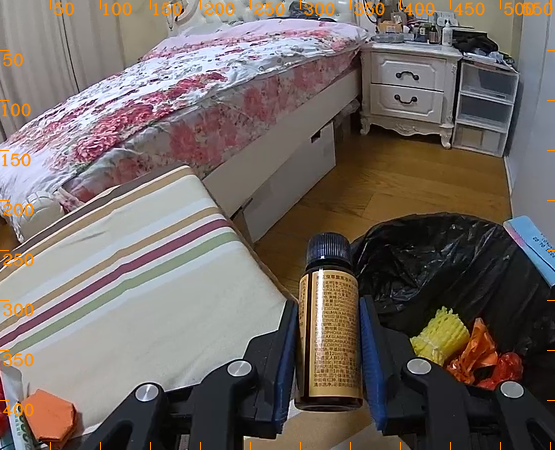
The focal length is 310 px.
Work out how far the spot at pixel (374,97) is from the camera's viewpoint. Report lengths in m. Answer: Looking through the camera, the spot at pixel (374,97) is about 1.56 m away.
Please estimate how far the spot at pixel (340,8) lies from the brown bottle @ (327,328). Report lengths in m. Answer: The Euclidean distance from the spot at pixel (340,8) to the brown bottle @ (327,328) measures 2.13 m.
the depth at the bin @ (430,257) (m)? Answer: In this image, the depth of the bin @ (430,257) is roughly 0.32 m.
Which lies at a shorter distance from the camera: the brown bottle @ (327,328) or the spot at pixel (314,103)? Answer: Between the brown bottle @ (327,328) and the spot at pixel (314,103), the one closer to the camera is the brown bottle @ (327,328).
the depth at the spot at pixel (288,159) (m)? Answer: From the viewpoint of this photo, the spot at pixel (288,159) is 1.19 m away.
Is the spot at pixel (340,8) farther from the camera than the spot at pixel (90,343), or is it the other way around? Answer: Comparing the spot at pixel (90,343) and the spot at pixel (340,8), the more distant object is the spot at pixel (340,8).
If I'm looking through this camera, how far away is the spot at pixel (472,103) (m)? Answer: The spot at pixel (472,103) has a depth from the camera of 1.34 m.
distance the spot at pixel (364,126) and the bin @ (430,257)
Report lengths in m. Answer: The Euclidean distance from the spot at pixel (364,126) to the bin @ (430,257) measures 1.55 m.
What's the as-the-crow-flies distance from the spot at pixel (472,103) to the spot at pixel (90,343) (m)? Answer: Measured in 3D, the distance from the spot at pixel (472,103) to the spot at pixel (90,343) is 1.81 m.
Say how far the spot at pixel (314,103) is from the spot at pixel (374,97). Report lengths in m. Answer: Taking depth into account, the spot at pixel (314,103) and the spot at pixel (374,97) are 0.56 m apart.
